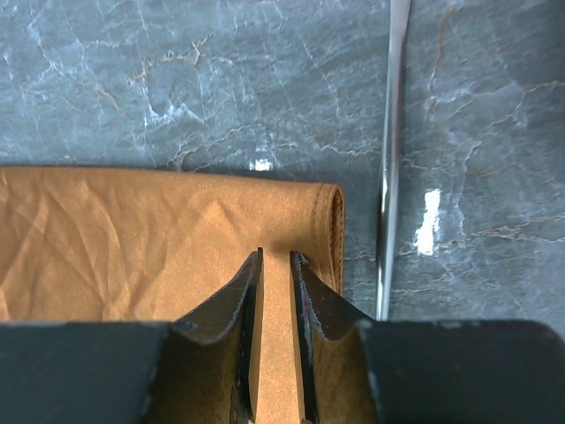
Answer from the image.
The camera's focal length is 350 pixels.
Measure the flat cloth at x=132, y=230 to the point at x=410, y=177, straight line.
0.150 metres
Could you estimate how far the point at x=174, y=20 is from the camera?
0.166 metres
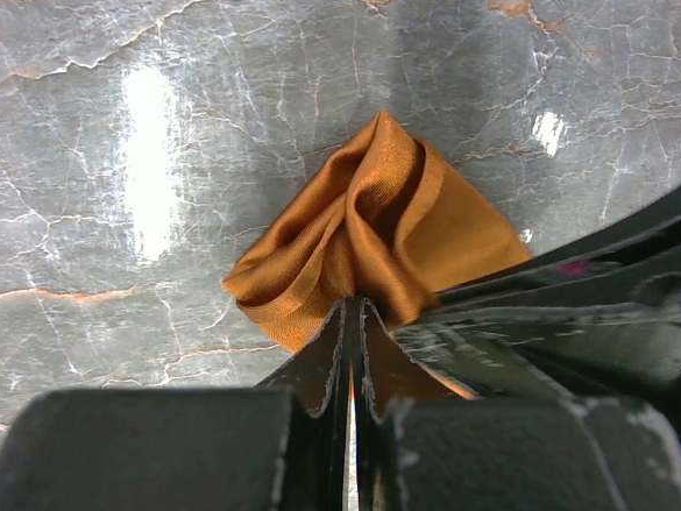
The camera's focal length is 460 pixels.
Measure the point at x=32, y=193 to the folded napkin at x=381, y=221, straight line.
0.114 metres
Could you estimate how far the folded napkin at x=381, y=221 is from the camera?
0.153 metres
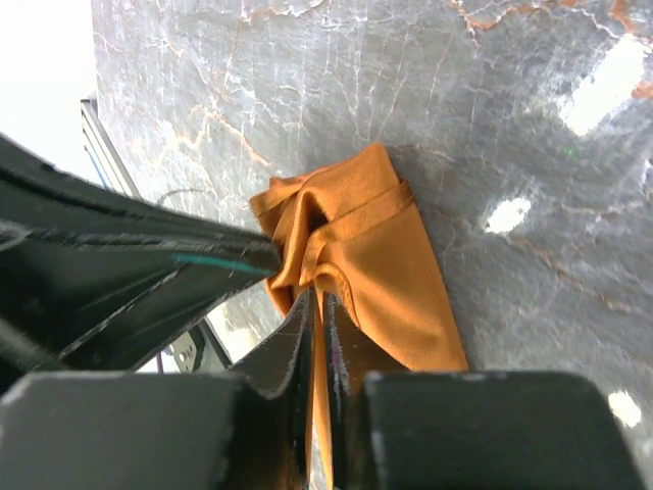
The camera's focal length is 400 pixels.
Measure the point at x=182, y=134 to the napkin at x=383, y=255, straight line.
0.223 metres
Could you estimate how far the point at x=570, y=28 is from the camera?
0.100 metres
